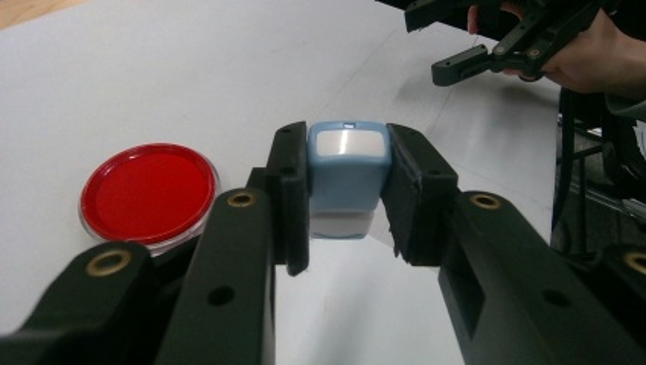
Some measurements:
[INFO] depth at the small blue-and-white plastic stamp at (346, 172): 4.0 inches
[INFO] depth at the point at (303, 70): 12.7 inches
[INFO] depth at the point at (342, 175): 4.0 inches
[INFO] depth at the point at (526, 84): 14.5 inches
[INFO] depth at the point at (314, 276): 7.6 inches
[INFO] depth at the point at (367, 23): 15.8 inches
